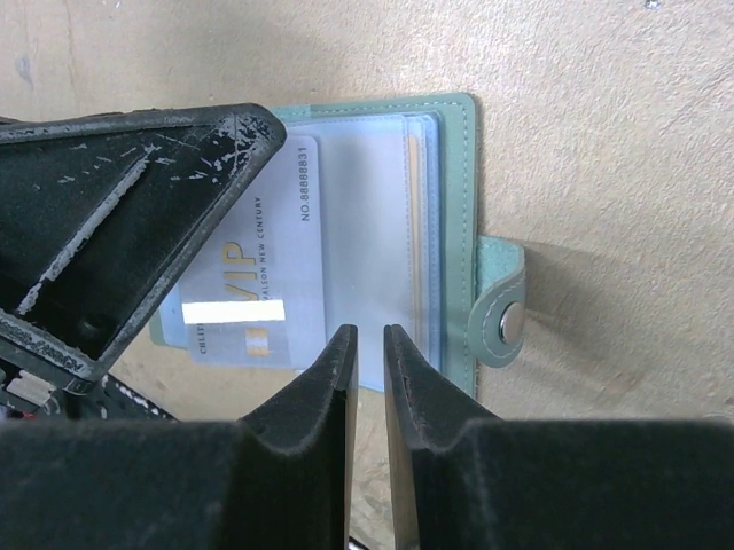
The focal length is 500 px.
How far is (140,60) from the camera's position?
213 millimetres

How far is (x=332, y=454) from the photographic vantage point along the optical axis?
0.076 m

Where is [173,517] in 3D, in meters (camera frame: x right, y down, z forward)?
(-0.012, 0.015, 0.031)

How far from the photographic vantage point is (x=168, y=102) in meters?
0.211

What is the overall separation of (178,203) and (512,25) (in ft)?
0.322

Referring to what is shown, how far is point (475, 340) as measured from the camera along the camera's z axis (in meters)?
0.142

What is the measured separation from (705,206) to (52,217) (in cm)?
15.9

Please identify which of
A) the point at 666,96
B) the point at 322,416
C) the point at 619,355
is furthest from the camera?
the point at 619,355

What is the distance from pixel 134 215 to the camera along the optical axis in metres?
0.130

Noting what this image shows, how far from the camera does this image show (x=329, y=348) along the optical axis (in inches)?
4.74

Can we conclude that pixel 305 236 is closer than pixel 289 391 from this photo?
No

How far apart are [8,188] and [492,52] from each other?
0.415ft

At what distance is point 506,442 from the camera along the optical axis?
3.4 cm

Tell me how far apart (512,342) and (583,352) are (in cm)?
2.1

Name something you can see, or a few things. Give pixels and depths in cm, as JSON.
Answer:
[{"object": "card", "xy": [258, 275], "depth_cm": 18.0}]

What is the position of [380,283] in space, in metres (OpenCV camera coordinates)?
(0.005, 0.003, 0.170)

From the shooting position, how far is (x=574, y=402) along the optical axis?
0.148m

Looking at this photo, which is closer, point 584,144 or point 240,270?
point 584,144
